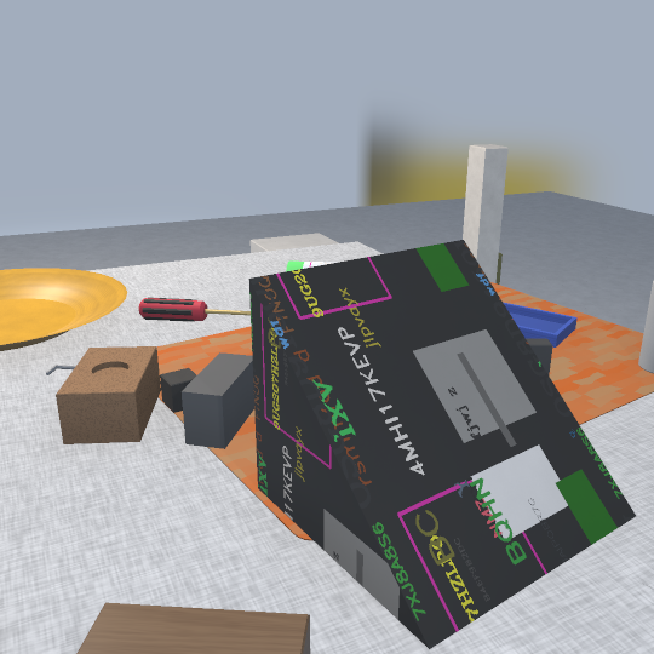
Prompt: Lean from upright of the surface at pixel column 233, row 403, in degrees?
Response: Around 0 degrees.

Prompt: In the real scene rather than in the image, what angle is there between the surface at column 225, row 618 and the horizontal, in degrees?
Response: Around 0 degrees.

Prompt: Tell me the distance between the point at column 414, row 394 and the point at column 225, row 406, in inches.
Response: Around 5.3 inches.

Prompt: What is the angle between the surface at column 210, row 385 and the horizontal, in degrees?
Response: Around 0 degrees.

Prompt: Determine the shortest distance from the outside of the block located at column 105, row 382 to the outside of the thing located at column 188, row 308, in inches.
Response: Around 5.5 inches.

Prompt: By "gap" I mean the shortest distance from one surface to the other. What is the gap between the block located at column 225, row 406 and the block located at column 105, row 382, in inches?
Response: Around 1.2 inches.

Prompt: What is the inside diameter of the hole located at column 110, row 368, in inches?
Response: Around 0.9 inches.

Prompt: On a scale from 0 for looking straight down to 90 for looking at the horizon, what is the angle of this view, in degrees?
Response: Around 69 degrees.

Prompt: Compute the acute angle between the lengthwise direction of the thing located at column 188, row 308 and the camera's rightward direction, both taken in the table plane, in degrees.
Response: Around 8 degrees.

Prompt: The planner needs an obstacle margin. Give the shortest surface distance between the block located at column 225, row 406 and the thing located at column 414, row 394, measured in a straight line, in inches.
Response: Around 2.0 inches.

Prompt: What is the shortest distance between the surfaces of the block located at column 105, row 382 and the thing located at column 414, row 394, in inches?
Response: Around 3.8 inches.

